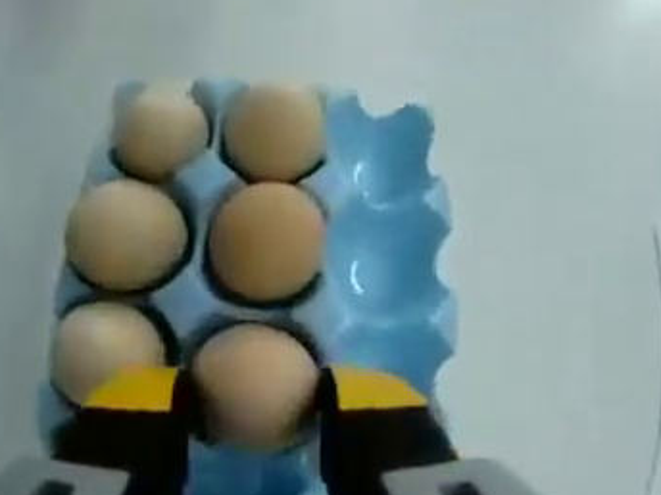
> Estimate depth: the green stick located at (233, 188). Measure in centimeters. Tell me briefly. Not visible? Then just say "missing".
missing
> How distant is point (456, 371) from the blue egg tray located at (404, 263)? Measure in centimeters. Tell me briefly. Not visible? Then just say "missing".
About 5.9 centimeters.
